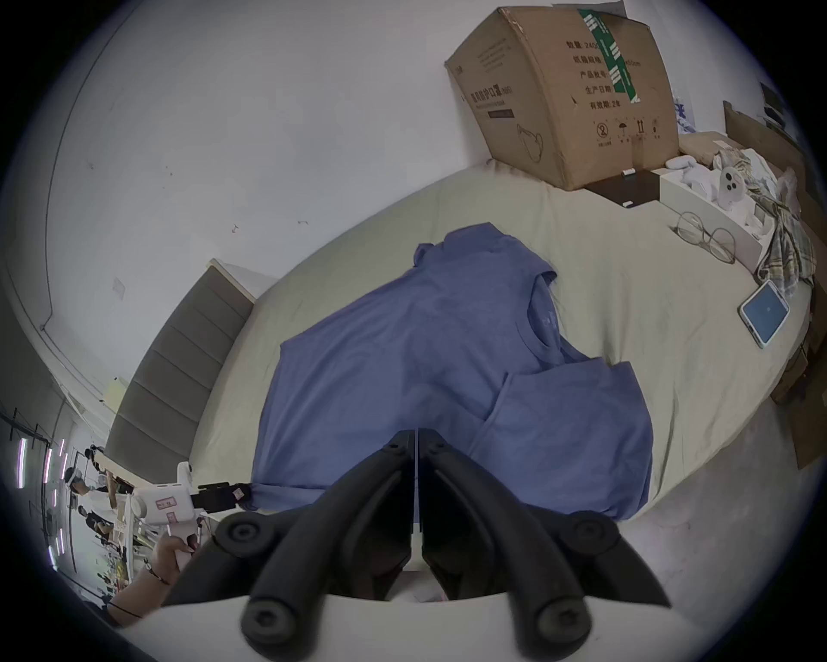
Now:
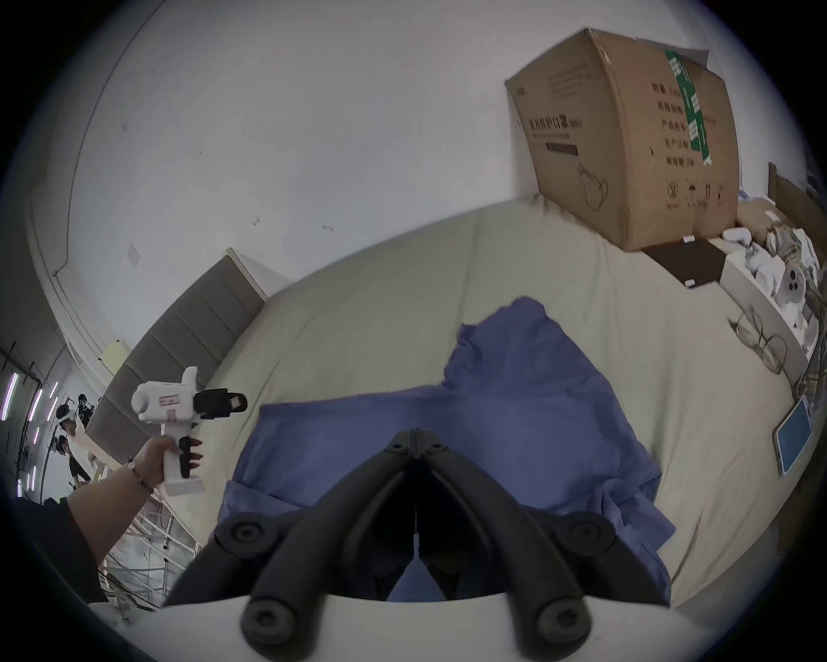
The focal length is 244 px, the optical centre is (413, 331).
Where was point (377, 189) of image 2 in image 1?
[343, 179]
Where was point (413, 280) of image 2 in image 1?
[386, 248]
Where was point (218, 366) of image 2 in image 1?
[220, 368]
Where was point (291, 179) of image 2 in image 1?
[262, 183]
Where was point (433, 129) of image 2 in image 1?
[386, 116]
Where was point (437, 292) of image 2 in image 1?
[407, 251]
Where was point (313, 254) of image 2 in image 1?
[292, 249]
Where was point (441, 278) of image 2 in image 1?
[410, 241]
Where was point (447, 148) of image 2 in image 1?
[400, 132]
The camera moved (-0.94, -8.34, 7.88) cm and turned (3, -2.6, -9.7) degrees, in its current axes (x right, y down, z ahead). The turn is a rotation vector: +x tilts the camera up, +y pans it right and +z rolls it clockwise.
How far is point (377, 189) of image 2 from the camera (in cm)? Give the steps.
In image 1: (343, 179)
Lens distortion: too large to triangulate
Depth by eye: about 90.0 cm
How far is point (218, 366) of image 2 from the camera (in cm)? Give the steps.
In image 1: (220, 368)
Lens distortion: too large to triangulate
Depth by eye: about 87.4 cm
